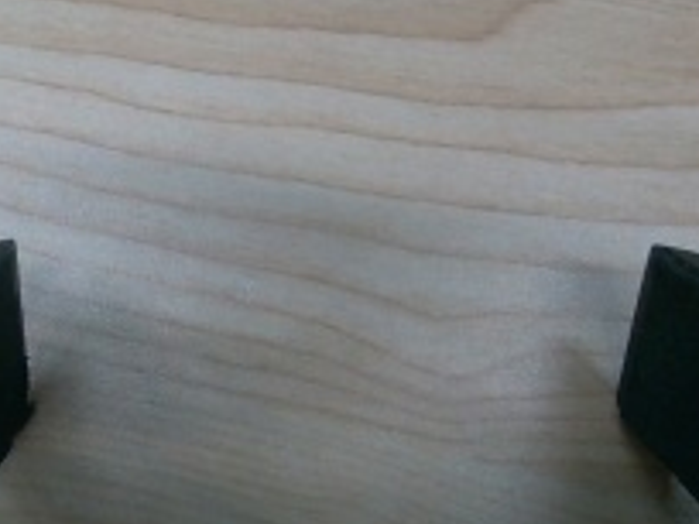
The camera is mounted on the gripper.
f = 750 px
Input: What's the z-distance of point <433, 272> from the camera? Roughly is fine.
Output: Approximately 4 in.
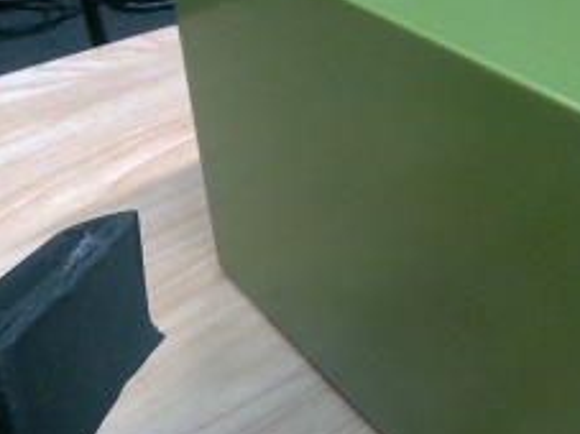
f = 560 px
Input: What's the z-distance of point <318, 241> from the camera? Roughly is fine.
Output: Approximately 6 in.
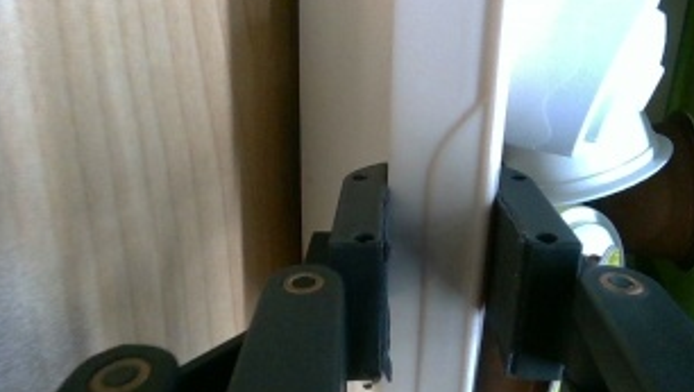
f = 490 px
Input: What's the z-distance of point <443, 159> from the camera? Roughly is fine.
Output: Approximately 3 in.
